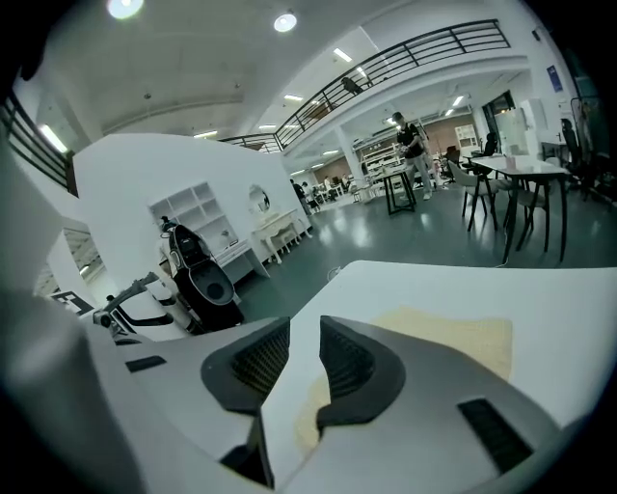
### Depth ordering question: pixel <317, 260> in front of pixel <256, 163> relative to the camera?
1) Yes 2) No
1

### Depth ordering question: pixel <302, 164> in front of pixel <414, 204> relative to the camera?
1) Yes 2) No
2

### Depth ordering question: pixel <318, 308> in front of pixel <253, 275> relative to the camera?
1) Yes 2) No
1

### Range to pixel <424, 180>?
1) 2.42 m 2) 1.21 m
1

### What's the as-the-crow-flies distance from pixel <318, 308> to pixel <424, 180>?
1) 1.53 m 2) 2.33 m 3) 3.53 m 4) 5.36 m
3

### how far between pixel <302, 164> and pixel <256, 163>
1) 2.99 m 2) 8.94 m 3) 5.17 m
1

